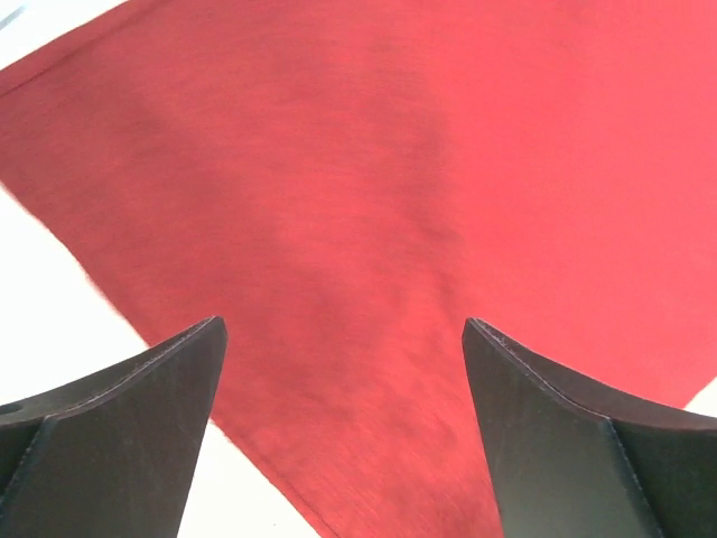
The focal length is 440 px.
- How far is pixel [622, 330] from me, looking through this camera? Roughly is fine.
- From the look of it, pixel [622, 330] is 36 centimetres from the camera.
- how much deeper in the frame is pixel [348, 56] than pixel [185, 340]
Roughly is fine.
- The additional distance from the camera to pixel [348, 56], beyond pixel [185, 340], is 13 centimetres.
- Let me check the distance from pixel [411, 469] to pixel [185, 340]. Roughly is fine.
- In the real scene, pixel [411, 469] and pixel [185, 340] are separated by 25 centimetres, point to point.
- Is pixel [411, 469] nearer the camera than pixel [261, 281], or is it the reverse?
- Of pixel [411, 469] and pixel [261, 281], the one in front from the camera's view is pixel [261, 281].
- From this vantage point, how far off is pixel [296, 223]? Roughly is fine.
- From the lens, pixel [296, 223] is about 26 centimetres away.
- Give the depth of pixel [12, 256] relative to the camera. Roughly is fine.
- Pixel [12, 256] has a depth from the camera of 22 centimetres.
